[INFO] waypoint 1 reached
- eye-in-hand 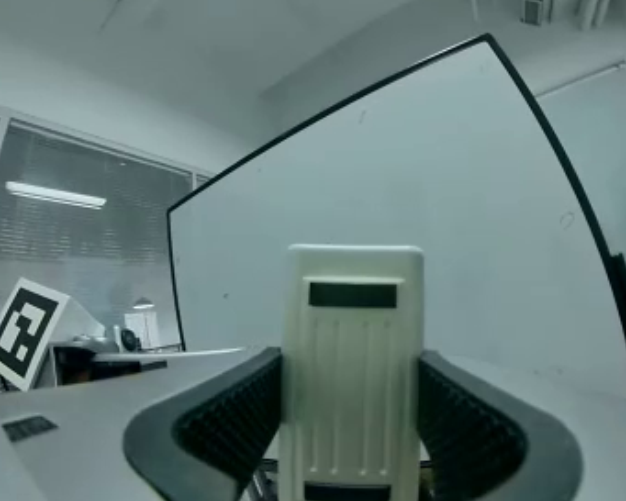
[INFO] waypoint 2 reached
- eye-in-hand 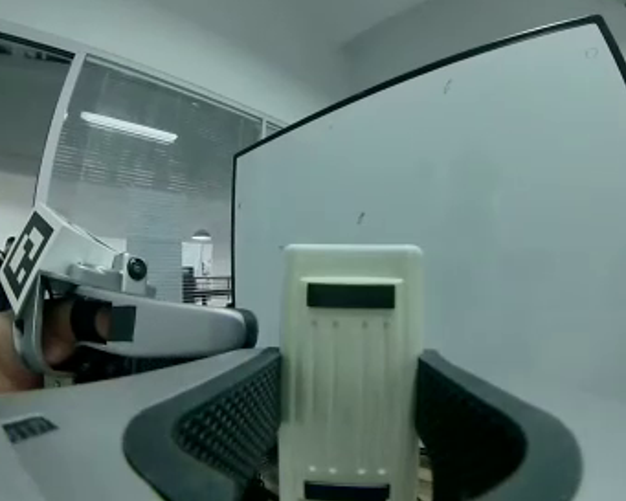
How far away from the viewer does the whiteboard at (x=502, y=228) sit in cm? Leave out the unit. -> 44
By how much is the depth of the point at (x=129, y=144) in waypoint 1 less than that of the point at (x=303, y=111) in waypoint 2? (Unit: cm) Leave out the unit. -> 64
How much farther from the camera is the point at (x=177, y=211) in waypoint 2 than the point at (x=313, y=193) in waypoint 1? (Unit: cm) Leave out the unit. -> 93
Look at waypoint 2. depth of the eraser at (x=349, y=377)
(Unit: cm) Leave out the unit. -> 9
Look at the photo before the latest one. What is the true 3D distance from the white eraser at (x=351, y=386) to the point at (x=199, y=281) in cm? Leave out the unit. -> 91
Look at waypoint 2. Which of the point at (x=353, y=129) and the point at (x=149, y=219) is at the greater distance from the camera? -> point at (x=149, y=219)
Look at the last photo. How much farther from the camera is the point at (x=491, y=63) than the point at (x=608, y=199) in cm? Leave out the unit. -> 12
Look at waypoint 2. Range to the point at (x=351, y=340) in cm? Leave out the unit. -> 9
